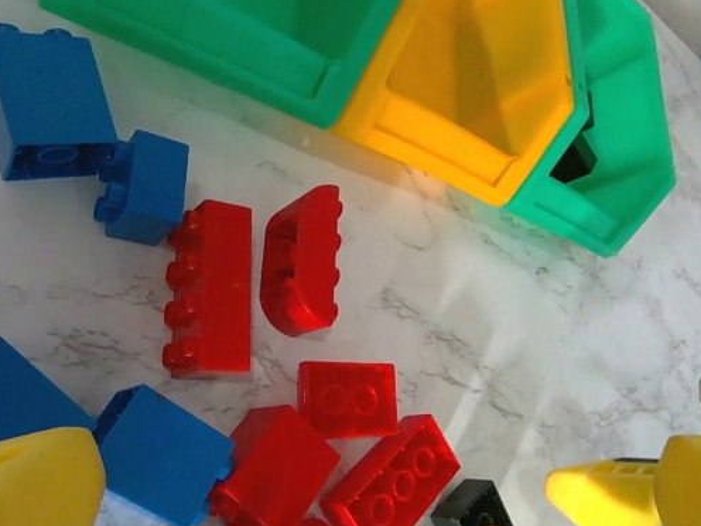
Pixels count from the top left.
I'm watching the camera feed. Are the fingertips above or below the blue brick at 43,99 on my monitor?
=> below
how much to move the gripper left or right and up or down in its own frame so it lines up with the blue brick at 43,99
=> 109 millimeters to the left and 38 millimeters up
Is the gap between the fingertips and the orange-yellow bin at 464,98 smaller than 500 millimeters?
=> yes
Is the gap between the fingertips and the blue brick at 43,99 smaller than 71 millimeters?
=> no
